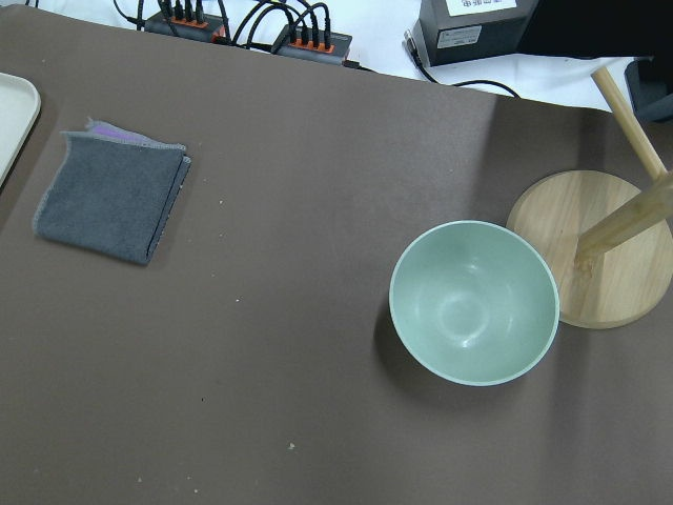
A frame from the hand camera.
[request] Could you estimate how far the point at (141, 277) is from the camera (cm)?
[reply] around 46.9 centimetres
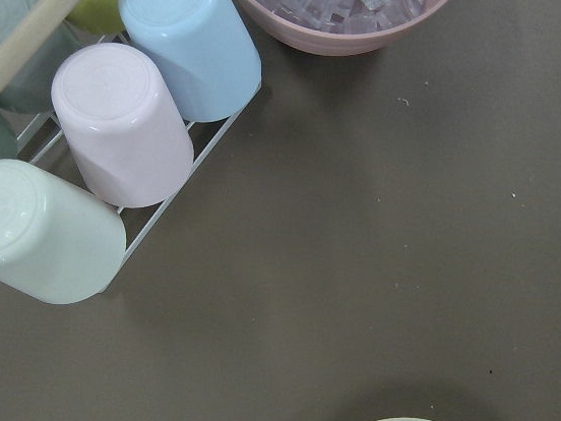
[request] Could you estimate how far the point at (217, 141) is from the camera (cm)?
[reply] around 41.1 centimetres
